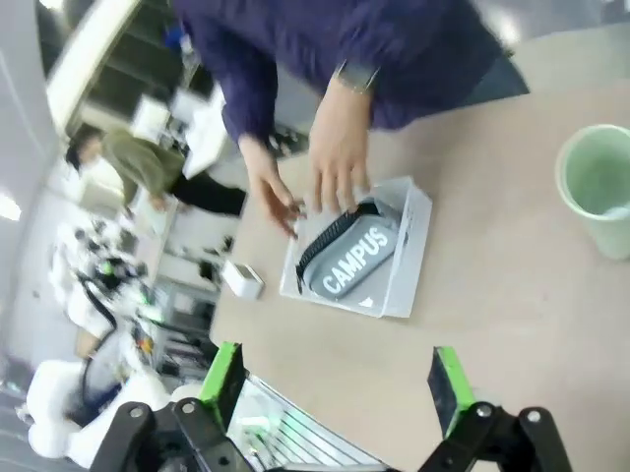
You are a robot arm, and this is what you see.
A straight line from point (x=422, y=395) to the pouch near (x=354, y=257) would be 227 millimetres long.
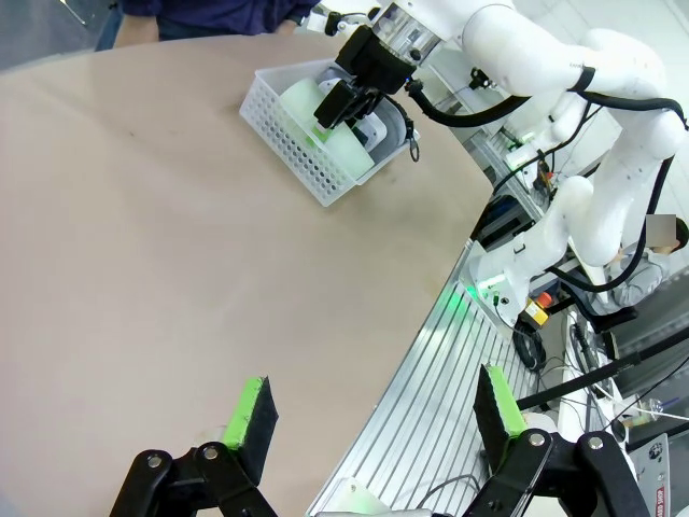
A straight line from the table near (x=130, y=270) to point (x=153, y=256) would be 30 millimetres long.
